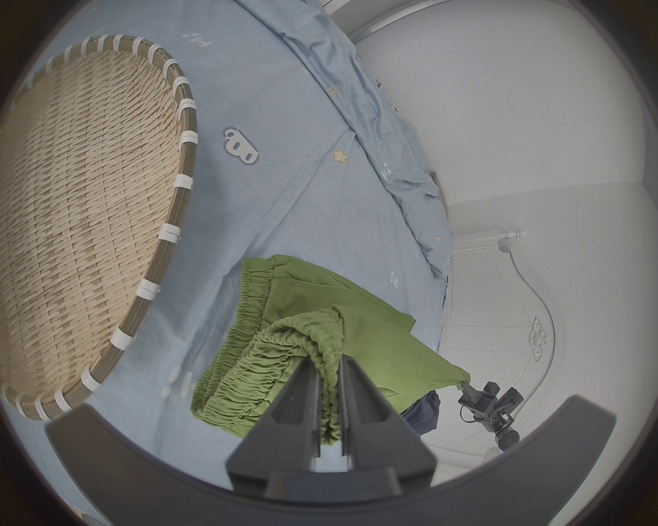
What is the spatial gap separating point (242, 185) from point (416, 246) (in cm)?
58.2

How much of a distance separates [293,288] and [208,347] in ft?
0.339

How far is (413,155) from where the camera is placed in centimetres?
50.8

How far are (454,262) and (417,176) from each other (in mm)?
874

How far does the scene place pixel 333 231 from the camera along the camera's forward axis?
0.902 feet

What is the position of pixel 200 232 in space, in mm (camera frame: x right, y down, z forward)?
(-117, -28, 141)

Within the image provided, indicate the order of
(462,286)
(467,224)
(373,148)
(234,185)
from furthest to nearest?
(467,224), (462,286), (373,148), (234,185)

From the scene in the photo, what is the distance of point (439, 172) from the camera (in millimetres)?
1245

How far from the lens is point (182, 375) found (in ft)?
0.367

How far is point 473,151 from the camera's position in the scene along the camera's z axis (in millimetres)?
969

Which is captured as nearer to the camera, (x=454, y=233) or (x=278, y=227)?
(x=278, y=227)

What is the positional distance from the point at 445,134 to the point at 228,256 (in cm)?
156.2

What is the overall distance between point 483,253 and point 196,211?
141.3 centimetres

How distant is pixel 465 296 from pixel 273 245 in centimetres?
116.1

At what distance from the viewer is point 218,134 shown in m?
0.150

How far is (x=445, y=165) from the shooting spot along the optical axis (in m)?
1.175

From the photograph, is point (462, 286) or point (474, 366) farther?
point (462, 286)

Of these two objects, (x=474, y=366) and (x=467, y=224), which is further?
(x=467, y=224)

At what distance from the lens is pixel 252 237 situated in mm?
179

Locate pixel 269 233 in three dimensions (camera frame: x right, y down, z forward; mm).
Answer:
(-66, -35, 194)

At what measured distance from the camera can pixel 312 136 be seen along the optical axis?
0.256m

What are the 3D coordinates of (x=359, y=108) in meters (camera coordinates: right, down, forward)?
(0.073, -0.365, 0.331)

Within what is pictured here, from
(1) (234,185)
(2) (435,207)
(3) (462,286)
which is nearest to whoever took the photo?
(1) (234,185)
